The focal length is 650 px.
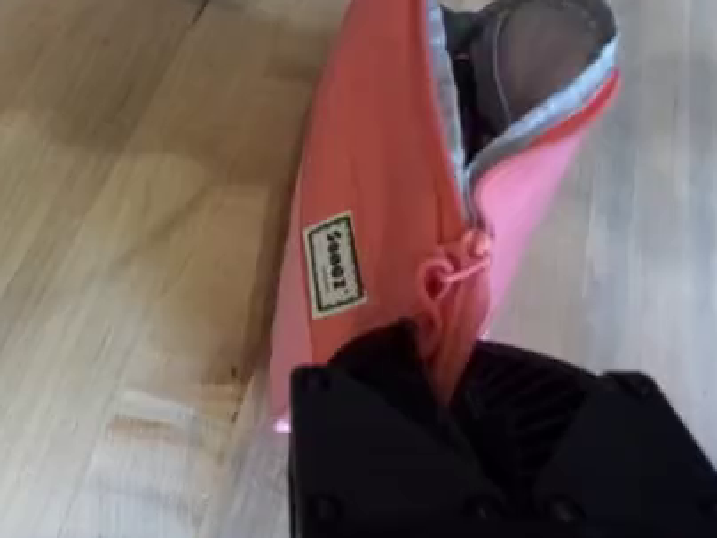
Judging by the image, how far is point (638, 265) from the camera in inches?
13.60

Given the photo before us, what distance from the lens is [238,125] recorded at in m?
0.315

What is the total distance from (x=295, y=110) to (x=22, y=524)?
0.222 metres

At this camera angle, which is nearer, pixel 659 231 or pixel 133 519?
pixel 133 519

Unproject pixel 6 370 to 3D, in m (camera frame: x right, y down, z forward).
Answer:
(-0.137, 0.039, 0.236)

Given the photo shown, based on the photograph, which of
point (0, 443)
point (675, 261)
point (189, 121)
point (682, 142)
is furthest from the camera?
point (682, 142)

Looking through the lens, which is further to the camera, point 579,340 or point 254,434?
point 579,340

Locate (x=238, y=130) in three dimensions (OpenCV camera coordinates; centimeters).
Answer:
(-5.9, -6.8, 31.3)

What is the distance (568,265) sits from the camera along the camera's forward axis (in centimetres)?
33.4

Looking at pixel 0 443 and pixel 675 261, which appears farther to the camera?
pixel 675 261

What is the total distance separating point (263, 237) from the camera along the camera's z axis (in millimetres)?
292

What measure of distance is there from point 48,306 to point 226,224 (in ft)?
0.277

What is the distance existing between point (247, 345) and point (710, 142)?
0.297 meters

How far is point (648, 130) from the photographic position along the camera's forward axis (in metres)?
0.390

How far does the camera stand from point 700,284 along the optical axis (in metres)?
0.351

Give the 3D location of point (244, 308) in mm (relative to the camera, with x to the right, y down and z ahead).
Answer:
(-49, 17, 275)

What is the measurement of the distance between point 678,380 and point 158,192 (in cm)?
25.8

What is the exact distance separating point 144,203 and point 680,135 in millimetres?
302

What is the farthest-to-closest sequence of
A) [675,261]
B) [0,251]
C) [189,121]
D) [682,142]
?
[682,142]
[675,261]
[189,121]
[0,251]

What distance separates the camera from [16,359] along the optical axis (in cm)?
23.9

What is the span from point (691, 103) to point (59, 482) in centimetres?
39.5

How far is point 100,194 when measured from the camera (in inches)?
10.96

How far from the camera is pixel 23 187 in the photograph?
0.270 metres
